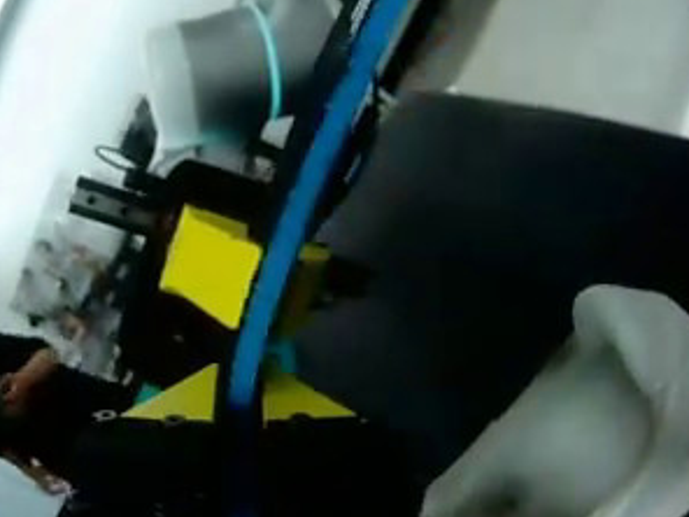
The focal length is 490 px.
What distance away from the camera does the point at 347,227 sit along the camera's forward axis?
734 millimetres

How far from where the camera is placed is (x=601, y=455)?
0.164m

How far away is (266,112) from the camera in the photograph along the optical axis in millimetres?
369

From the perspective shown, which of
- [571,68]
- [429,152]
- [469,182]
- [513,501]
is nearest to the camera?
[513,501]

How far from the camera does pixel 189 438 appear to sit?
0.273ft

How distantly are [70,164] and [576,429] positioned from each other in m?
3.196

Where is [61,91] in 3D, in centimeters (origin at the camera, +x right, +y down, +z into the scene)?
(-173.6, -100.8, 255.2)

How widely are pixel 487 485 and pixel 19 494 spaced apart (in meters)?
3.156

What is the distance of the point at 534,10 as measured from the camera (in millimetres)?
1876

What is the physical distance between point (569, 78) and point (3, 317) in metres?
3.845

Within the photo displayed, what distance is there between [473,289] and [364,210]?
0.317m

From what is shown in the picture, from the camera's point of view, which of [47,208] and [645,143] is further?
[47,208]

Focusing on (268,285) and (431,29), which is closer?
(268,285)

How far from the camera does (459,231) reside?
0.469m

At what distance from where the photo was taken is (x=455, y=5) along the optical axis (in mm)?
2658

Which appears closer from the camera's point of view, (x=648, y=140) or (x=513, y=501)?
(x=513, y=501)

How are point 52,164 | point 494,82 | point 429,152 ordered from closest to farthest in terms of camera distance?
point 429,152, point 494,82, point 52,164

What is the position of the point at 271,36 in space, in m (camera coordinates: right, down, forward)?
(-0.051, -0.166, 0.339)

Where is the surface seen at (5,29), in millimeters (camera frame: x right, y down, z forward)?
(-2121, -1424, 2324)

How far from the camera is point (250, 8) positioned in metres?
0.345

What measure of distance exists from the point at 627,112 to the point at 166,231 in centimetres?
147.2

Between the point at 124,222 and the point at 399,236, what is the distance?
0.416m

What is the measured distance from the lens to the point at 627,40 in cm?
131.6
